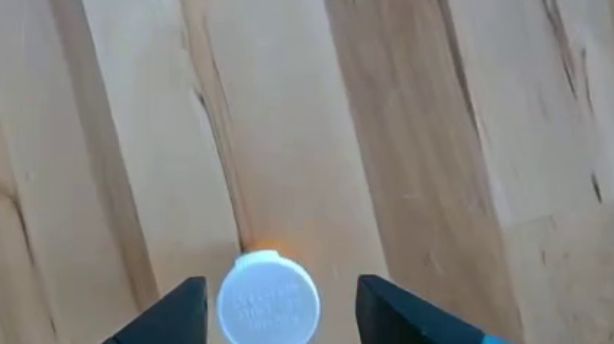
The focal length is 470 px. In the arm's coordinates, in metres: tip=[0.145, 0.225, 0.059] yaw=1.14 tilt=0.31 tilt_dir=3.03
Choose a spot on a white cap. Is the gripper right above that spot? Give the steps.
White cap: pixel (288, 312)
Spot straight below the gripper: (290, 287)
Gap right in the image ≈ -0.002 m
Gap up in the image ≈ -0.006 m
Image right, in the arm's axes = (cos(yaw), sin(yaw)) = (cos(1.14), sin(1.14)) = (0.418, 0.909)
Image up, in the arm's axes = (-sin(yaw), cos(yaw)) = (-0.909, 0.418)
Move = gap right · image right + gap up · image up = -0.002 · (0.418, 0.909) + (-0.006) · (-0.909, 0.418) = (0.005, -0.004) m
Goal = tip + move = (0.145, 0.225) + (0.005, -0.004) = (0.150, 0.221) m
Length of the move = √(0.005² + (-0.004)²) = 0.006 m
Lined up (within 0.02 m)? 0.006 < 0.02, so yes
